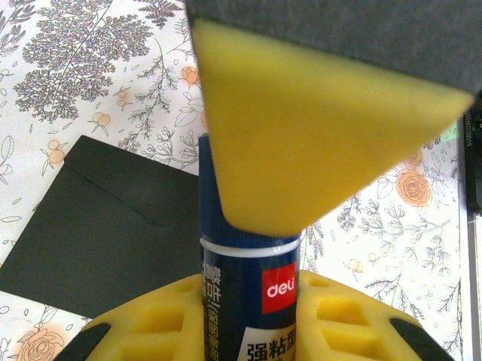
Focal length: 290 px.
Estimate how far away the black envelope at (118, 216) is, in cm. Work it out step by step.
Real size ≈ 12.4 cm
Opposite edges: (83, 315), (140, 157)
Apparent size = √((140 − 83)² + (315 − 157)²) = 168 px
Depth = focal length × real size / apparent size = 290 × 12.4 / 168 = 21.4 cm
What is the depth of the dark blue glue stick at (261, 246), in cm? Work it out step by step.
Real size ≈ 2.3 cm
Opposite edges: (201, 248), (299, 246)
Apparent size = √((299 − 201)² + (248 − 246)²) = 98 px
Depth = focal length × real size / apparent size = 290 × 2.3 / 98 = 6.8 cm
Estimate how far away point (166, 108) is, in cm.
26.9
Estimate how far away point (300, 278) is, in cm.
8.4
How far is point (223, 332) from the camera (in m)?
0.066
